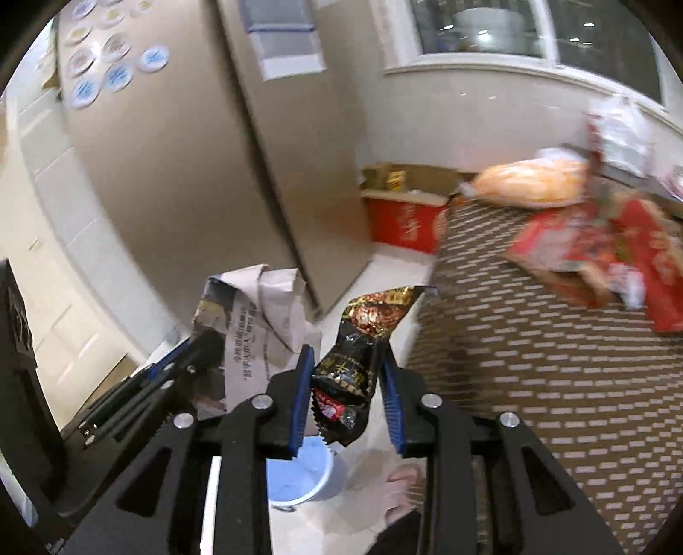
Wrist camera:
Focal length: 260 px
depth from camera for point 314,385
about 10.2 cm

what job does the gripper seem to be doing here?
It seems to be picking up trash and dropping it into a bin.

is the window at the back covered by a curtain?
No, the window glass is uncovered.

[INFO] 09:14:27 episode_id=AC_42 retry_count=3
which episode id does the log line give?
AC_42

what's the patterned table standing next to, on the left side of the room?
It's next to a tall metallic fridge.

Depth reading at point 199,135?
about 50.0 cm

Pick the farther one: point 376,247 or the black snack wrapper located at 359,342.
point 376,247

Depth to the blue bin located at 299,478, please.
about 58.3 cm

